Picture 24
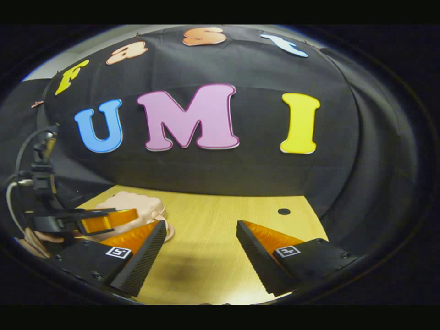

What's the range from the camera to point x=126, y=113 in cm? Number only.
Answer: 43.7
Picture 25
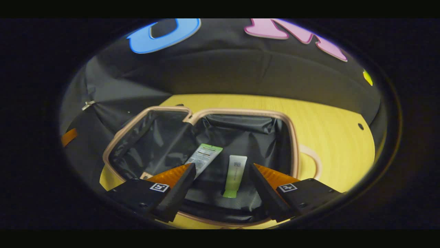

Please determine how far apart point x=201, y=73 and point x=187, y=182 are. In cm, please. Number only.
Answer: 41.9
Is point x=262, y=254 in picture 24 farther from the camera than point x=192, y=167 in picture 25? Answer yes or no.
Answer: No
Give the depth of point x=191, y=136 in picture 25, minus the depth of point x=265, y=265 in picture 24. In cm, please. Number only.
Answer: 16.1
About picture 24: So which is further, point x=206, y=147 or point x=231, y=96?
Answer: point x=206, y=147
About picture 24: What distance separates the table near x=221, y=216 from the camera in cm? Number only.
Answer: 55.3
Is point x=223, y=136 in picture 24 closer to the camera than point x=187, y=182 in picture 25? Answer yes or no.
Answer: No
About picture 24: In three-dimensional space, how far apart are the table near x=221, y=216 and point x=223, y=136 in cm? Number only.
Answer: 36.3
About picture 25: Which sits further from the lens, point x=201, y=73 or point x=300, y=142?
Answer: point x=201, y=73
